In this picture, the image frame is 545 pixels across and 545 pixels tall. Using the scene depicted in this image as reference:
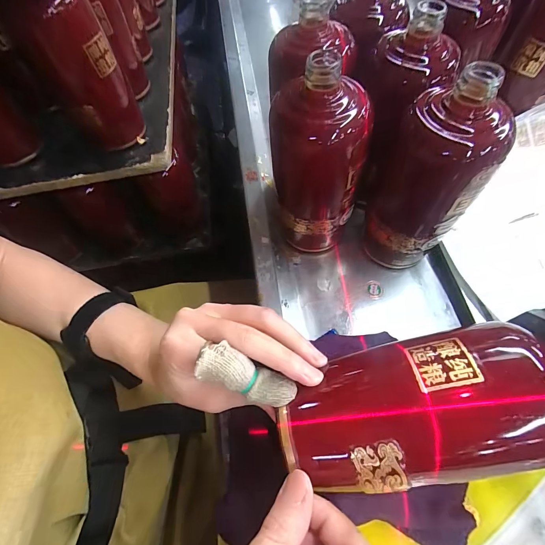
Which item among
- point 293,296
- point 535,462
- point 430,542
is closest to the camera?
point 535,462

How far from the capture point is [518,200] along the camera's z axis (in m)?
0.364

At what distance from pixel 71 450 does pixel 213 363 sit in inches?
5.62

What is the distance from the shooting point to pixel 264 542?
15.2 cm

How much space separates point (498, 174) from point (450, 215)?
6.30 inches

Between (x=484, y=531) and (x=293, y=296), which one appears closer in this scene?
(x=484, y=531)

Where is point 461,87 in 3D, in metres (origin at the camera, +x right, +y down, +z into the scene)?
(0.131, -0.128, 0.213)

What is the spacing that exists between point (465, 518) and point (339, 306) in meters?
0.191

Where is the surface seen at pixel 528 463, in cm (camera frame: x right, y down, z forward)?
(14.2, 10.6, 17.1)

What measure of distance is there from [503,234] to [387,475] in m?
0.337

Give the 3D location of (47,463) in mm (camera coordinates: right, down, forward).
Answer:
(-133, 113, 182)

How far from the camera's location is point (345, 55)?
28.0 cm

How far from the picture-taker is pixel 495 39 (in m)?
0.321

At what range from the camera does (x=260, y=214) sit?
0.382 m

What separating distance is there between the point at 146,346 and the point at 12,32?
40.9 cm

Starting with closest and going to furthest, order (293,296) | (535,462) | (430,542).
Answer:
(535,462)
(430,542)
(293,296)

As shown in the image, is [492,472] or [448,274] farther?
[448,274]

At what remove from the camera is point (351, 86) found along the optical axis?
9.54 inches

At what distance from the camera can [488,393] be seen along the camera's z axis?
16.0cm

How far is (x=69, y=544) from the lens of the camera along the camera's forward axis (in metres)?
0.229

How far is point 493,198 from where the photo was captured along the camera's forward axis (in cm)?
35.9

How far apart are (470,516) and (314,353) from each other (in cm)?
17.4
